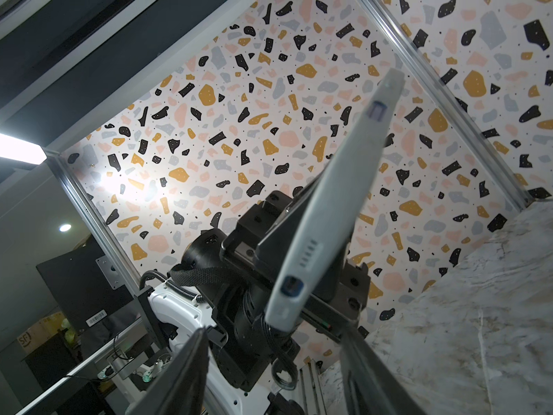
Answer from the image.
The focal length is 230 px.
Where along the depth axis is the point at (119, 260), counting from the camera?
67.3 cm.
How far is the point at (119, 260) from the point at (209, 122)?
46.6 cm.
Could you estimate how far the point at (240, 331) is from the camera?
21.4 cm.
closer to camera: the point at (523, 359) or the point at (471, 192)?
The point at (523, 359).
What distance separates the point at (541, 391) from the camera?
30.0 cm.
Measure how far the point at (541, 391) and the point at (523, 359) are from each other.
4.5 cm.
